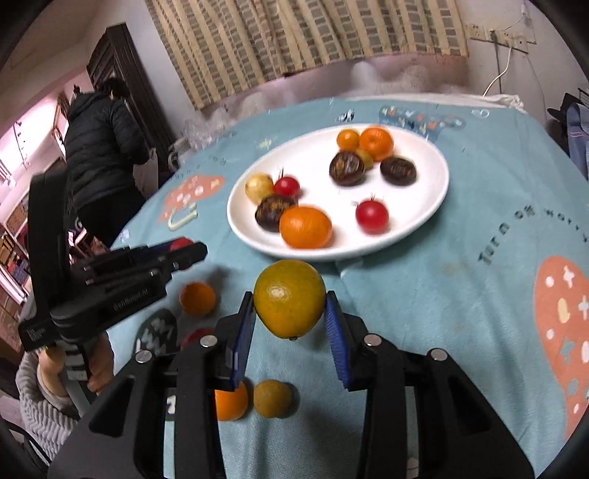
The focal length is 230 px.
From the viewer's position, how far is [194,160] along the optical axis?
0.549m

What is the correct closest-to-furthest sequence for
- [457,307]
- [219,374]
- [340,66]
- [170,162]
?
[219,374] < [457,307] < [340,66] < [170,162]

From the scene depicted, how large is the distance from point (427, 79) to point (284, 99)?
0.737 metres

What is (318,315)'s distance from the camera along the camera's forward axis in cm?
10.6

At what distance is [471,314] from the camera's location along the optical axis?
115 mm

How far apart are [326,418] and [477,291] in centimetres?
13.8

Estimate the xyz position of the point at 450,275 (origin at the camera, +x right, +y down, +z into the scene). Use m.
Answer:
(0.123, 0.026, 0.142)

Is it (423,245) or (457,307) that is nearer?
(457,307)

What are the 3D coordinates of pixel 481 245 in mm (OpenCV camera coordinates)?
(159, 3, 140)

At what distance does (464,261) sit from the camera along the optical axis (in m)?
0.143

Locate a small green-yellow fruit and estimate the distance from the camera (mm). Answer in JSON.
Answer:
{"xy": [272, 399], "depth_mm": 117}

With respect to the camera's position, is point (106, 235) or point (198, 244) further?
point (106, 235)

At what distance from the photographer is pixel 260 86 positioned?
1.002 m

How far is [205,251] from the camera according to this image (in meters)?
0.192

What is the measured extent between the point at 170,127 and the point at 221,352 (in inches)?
72.22

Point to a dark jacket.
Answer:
(99,147)

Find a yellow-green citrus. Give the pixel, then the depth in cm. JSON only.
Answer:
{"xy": [289, 299], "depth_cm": 10.1}

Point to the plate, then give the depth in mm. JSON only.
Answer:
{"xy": [405, 206], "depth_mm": 205}

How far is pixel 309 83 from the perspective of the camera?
917mm

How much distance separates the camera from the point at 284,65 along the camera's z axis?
0.745 metres

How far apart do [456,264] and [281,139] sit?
1.254 feet
